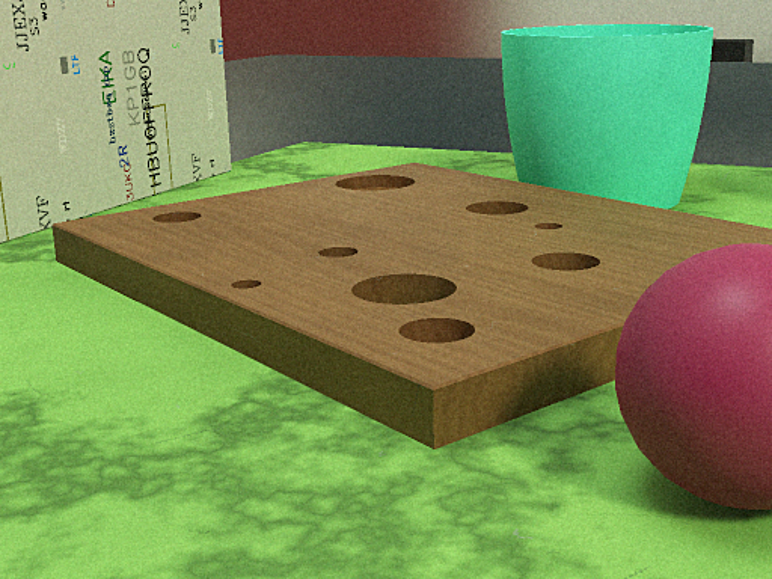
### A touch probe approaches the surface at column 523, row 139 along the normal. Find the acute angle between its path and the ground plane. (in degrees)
10

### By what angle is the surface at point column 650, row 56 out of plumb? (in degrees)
1

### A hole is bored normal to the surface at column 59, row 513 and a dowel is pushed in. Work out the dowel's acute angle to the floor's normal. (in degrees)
0

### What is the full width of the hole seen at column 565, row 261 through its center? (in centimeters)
1.7

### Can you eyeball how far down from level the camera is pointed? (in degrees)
17

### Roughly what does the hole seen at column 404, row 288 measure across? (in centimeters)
2.4

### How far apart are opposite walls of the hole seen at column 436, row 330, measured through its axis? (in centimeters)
1.5

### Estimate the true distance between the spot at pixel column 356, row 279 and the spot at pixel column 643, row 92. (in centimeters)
13.9

